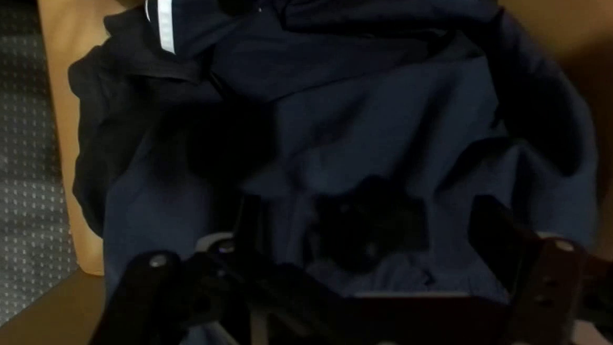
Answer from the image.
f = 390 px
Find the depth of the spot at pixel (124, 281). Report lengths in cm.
The camera is separated from the spot at pixel (124, 281) by 9.9 centimeters.
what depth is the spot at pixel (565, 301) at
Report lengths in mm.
In this image, the depth of the spot at pixel (565, 301) is roughly 87 millimeters.
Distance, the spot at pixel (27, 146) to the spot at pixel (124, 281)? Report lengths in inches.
Measured in 3D, the distance from the spot at pixel (27, 146) to the spot at pixel (124, 281) is 38.5 inches.
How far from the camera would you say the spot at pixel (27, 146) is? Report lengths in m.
The range from the camera to the spot at pixel (27, 146) is 0.870 meters.
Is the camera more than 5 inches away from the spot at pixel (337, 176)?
yes
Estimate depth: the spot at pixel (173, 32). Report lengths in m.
The spot at pixel (173, 32) appears at a camera distance of 0.311 meters.
